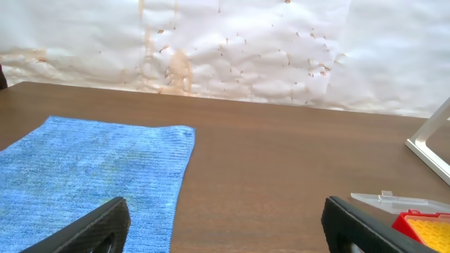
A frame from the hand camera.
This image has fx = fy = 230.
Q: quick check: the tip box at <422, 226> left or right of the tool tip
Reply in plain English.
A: Should be right.
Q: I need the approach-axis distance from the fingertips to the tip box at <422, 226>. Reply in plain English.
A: Approximately 11.1 cm.
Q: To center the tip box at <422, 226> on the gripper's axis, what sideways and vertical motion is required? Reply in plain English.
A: The gripper should go 20.8 cm right and 12.8 cm down.
